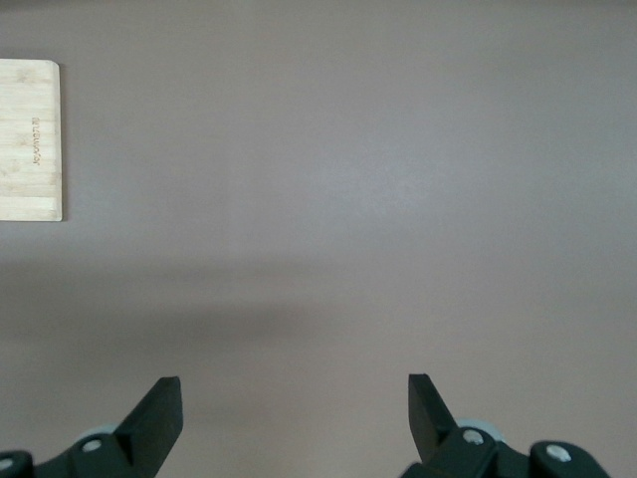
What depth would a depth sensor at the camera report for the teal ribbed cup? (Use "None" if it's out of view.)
None
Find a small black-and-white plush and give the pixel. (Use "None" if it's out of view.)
None
Where in the image do you see the cutting board, and how far from the camera (in millimeters)? (Use "None" if it's out of view.)
x=30, y=140, 573 mm
